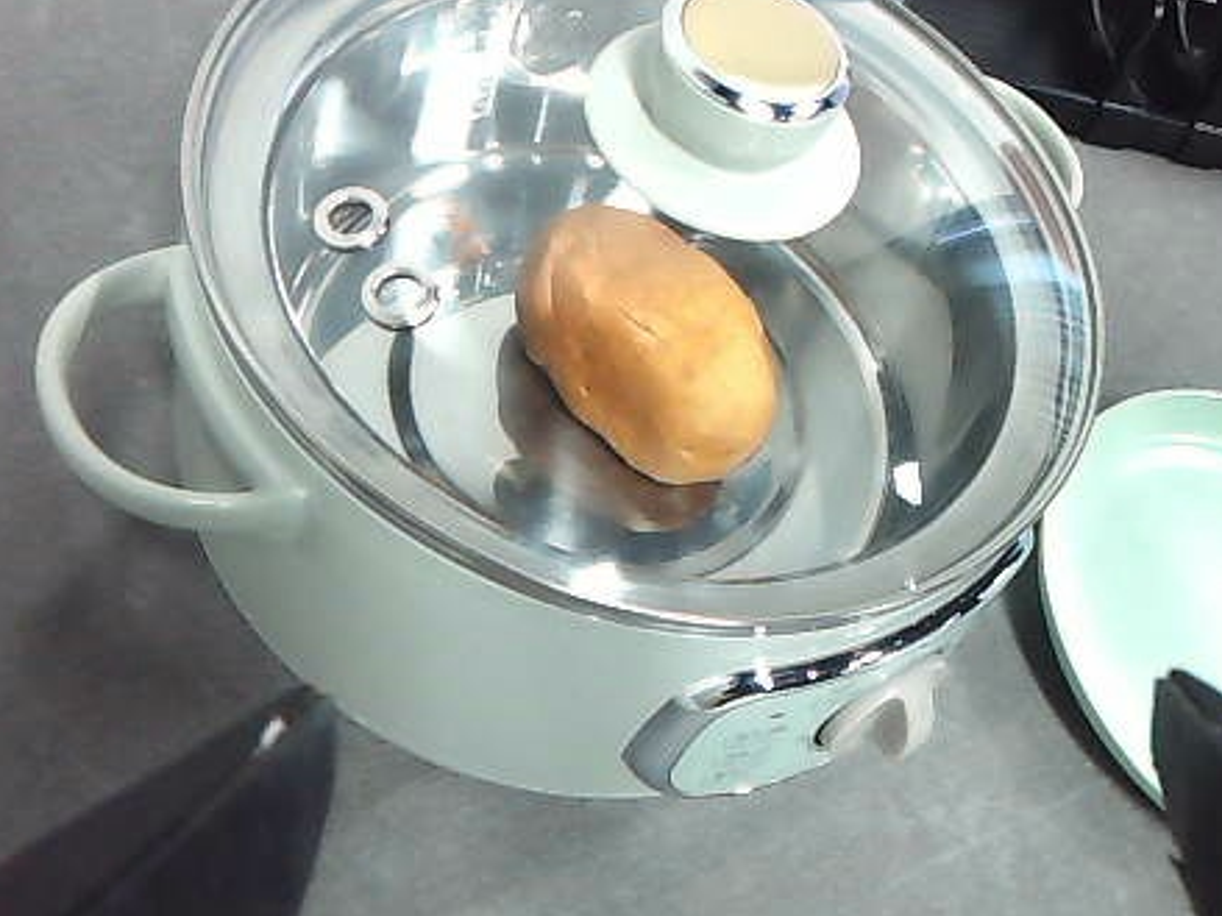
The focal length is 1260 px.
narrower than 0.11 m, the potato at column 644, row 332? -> yes
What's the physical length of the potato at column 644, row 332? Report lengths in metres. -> 0.089 m end to end.
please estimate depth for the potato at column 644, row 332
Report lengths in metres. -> 0.359 m from the camera.
